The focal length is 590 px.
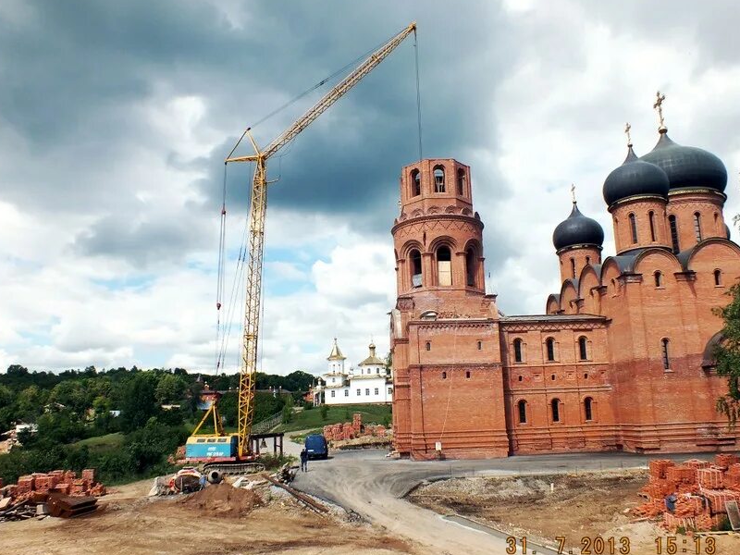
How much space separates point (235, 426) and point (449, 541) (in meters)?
53.1

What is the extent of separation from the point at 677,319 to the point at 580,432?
6967mm

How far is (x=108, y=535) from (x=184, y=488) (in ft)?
24.0

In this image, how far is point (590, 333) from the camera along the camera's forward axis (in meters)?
29.5

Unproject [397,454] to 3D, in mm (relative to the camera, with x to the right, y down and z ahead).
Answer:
(1306, 8464, 28167)

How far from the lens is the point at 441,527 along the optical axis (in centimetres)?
1497

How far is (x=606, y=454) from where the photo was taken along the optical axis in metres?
27.0

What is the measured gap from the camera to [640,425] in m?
26.6

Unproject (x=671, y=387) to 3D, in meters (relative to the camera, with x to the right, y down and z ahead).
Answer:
(13.67, 4.98, 26.72)

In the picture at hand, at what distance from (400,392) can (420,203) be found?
976 cm

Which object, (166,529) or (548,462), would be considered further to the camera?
(548,462)

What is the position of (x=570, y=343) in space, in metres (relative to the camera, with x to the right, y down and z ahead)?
(9.96, 3.29, 29.34)

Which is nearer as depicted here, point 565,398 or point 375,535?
point 375,535

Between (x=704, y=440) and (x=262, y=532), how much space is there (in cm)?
2066

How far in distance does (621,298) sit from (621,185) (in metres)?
6.91

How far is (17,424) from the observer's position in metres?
70.9

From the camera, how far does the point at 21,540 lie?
15297 millimetres

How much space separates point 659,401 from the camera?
87.1 feet

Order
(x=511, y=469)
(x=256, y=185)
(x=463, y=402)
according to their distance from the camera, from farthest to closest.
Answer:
(x=256, y=185), (x=463, y=402), (x=511, y=469)

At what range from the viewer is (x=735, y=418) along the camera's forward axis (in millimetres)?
15954

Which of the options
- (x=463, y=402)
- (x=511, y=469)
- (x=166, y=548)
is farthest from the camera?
(x=463, y=402)

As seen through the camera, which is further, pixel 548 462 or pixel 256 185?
pixel 256 185

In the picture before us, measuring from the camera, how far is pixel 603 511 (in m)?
15.9
